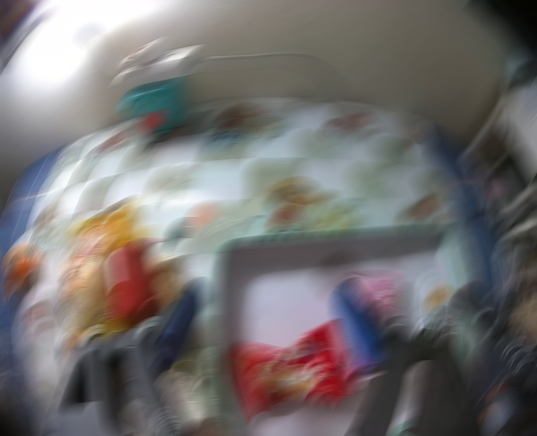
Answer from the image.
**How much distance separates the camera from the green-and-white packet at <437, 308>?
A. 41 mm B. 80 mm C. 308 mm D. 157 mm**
D

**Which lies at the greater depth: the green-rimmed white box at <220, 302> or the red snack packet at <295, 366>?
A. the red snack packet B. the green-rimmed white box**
B

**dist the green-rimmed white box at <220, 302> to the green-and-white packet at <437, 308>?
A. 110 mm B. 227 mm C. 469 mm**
B

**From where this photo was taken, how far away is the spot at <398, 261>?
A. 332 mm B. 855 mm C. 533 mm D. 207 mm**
D

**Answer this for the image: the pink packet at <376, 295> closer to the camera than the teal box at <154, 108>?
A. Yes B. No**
A

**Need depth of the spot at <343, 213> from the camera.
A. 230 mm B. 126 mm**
A

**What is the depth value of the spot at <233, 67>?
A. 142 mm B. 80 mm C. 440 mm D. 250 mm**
D

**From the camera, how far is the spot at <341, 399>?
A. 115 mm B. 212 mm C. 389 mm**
A

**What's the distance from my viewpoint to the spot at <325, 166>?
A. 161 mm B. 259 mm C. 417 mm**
B

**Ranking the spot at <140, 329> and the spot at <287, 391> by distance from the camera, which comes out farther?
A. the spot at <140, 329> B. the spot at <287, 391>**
B

